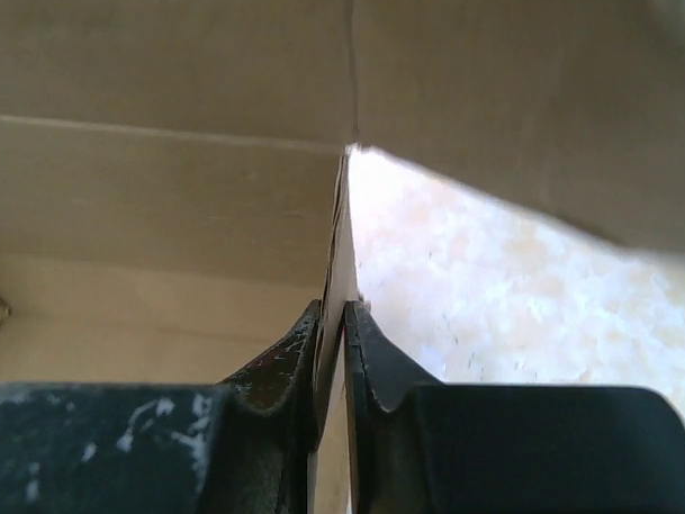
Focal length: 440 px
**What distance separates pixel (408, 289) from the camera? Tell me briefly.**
From where the picture was taken, pixel (408, 289) is about 32 centimeters away.

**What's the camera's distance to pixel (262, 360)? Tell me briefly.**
Looking through the camera, pixel (262, 360) is about 9 centimeters away.

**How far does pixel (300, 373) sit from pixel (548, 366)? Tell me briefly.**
Measured point to point, pixel (548, 366) and pixel (300, 373) are 25 centimeters apart.

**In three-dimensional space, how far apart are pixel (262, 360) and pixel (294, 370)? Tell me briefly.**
As the crow flies, pixel (262, 360) to pixel (294, 370) is 1 centimeter.

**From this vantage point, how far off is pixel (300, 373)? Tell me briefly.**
The depth of pixel (300, 373) is 9 centimeters.

